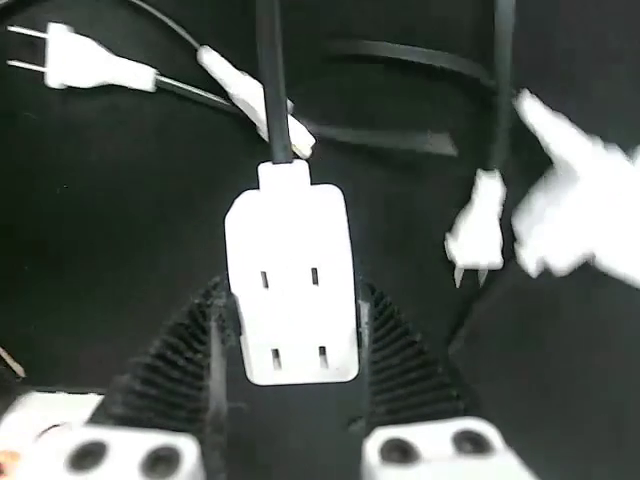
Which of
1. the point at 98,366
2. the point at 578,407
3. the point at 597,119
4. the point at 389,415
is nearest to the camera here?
the point at 389,415

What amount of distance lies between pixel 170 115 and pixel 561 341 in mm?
236

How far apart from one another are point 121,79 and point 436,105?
0.14 m

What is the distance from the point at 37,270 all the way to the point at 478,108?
0.22 m

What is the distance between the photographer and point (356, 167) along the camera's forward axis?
21.2 cm

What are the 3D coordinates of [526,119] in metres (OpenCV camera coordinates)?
(0.092, -0.050, 0.198)

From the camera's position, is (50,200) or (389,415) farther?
(50,200)

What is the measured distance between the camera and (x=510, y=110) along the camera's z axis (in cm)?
20.8

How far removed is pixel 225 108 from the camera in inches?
7.80

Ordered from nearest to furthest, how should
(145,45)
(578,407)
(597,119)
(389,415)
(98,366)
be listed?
(389,415) < (145,45) < (597,119) < (98,366) < (578,407)

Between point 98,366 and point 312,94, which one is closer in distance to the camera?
point 312,94

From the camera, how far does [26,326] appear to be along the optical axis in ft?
0.74

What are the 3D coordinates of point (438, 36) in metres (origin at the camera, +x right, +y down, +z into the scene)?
(0.053, -0.084, 0.195)

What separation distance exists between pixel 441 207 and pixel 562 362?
0.12 metres

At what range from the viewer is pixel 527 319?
0.25 m

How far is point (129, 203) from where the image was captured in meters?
0.21

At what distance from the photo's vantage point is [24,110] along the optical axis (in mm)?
193

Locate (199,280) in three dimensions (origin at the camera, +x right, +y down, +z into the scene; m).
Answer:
(-0.057, 0.023, 0.225)

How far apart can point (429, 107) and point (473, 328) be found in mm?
121

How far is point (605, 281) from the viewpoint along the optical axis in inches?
9.61

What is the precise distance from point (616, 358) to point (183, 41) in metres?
0.28

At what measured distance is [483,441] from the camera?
76 mm

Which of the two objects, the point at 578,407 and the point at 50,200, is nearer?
the point at 50,200
